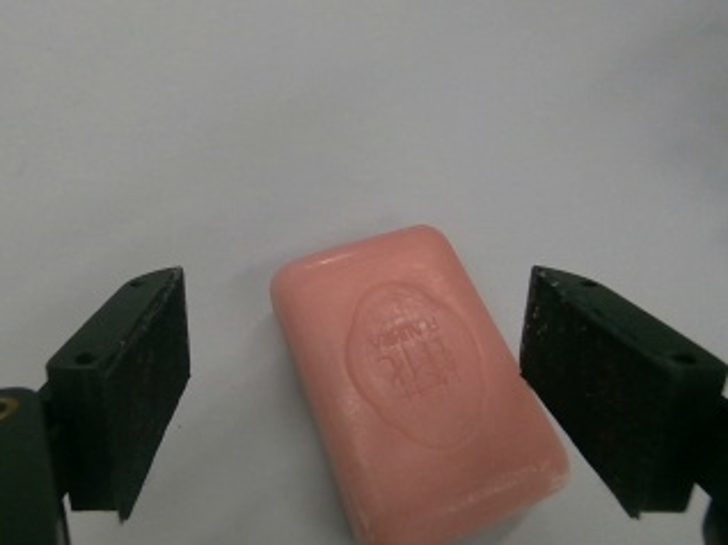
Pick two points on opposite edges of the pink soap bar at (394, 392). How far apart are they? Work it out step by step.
True size ≈ 5.0 cm
Edges: (316, 421), (508, 352)
Apparent size = √((508 − 316)² + (421 − 352)²) = 204 px
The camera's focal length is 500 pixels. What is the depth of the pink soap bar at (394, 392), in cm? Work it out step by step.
Depth = focal length × true size / apparent size = 500 × 5.0 / 204 = 12.3 cm
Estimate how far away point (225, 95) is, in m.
0.199
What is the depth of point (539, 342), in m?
0.092
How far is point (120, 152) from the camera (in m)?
0.184
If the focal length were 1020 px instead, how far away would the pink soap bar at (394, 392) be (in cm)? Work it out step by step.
Depth = focal length × true size / apparent size = 1020 × 5.0 / 204 = 25.0 cm
